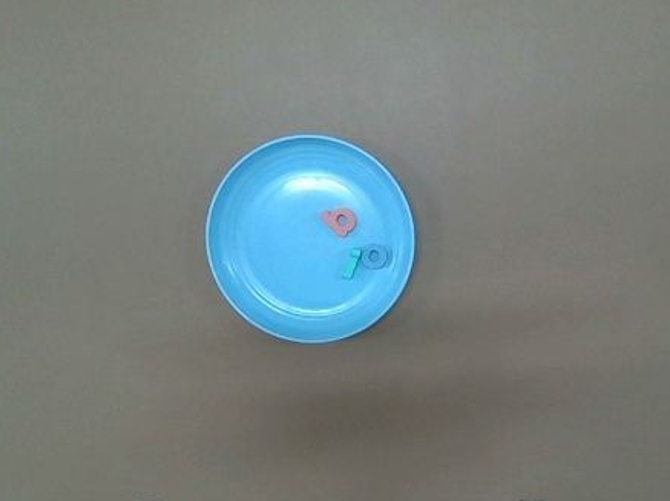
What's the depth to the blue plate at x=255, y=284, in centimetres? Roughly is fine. approximately 59 cm
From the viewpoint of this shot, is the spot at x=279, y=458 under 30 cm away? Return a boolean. false
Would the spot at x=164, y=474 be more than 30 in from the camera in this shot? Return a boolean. false
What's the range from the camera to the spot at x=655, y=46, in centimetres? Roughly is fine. approximately 54 cm
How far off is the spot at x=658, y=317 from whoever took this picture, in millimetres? approximately 568 mm
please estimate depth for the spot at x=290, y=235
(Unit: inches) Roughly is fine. approximately 23 in
